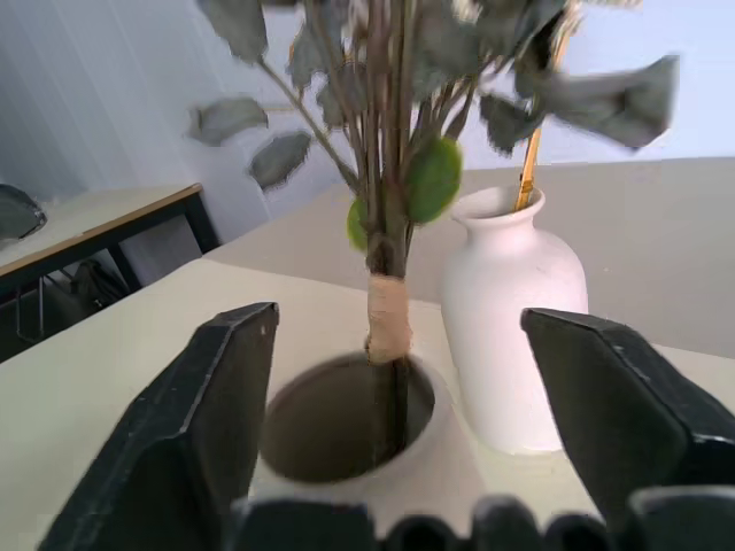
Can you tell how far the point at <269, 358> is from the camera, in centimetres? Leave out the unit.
9.9
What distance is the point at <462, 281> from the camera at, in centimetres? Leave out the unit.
22.8
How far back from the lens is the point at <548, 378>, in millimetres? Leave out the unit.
95
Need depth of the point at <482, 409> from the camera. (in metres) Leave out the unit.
0.253
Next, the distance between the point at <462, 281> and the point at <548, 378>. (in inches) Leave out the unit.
5.3
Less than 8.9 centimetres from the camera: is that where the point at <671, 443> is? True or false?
true
